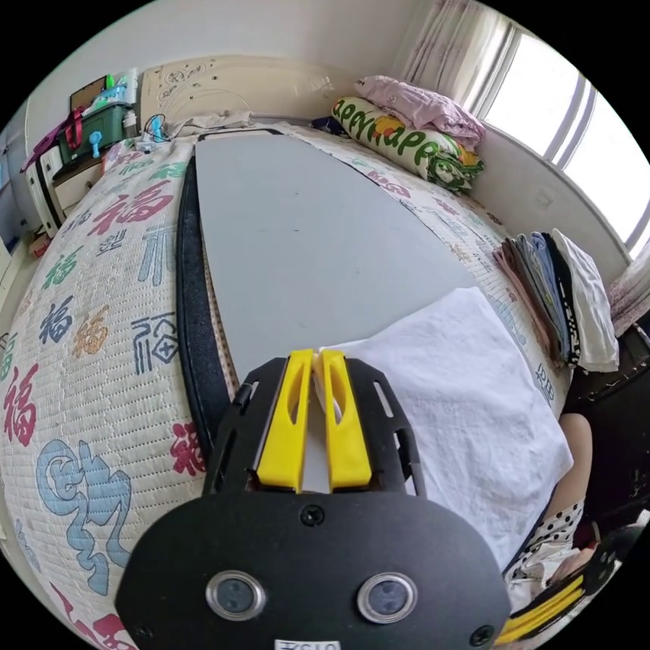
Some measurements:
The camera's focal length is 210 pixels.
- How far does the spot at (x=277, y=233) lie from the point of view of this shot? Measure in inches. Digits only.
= 17.0
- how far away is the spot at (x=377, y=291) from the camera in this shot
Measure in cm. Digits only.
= 39.3
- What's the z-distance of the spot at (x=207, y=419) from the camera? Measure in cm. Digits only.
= 22.2
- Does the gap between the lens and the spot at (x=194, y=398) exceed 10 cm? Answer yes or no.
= yes
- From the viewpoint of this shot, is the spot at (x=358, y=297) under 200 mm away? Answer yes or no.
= no
